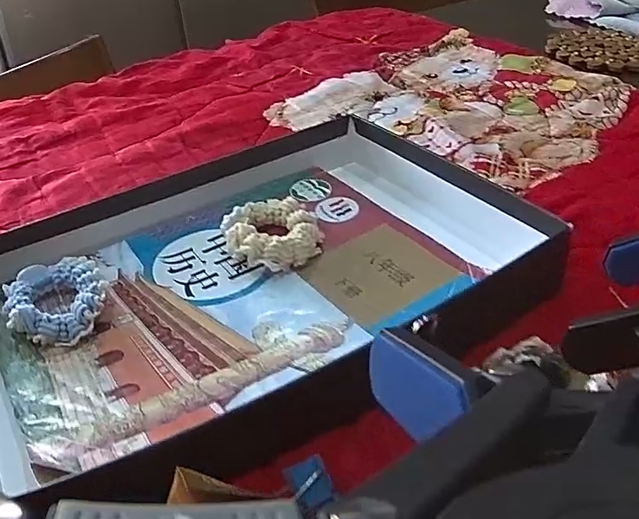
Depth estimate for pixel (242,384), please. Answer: Roughly 12.4 inches from the viewpoint.
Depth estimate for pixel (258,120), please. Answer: Roughly 23.5 inches from the viewpoint.
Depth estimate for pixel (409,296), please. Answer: Roughly 14.2 inches from the viewpoint.
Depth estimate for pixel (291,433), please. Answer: Roughly 10.9 inches from the viewpoint.
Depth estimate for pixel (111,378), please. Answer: Roughly 12.6 inches from the viewpoint.
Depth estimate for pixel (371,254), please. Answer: Roughly 15.6 inches from the viewpoint.
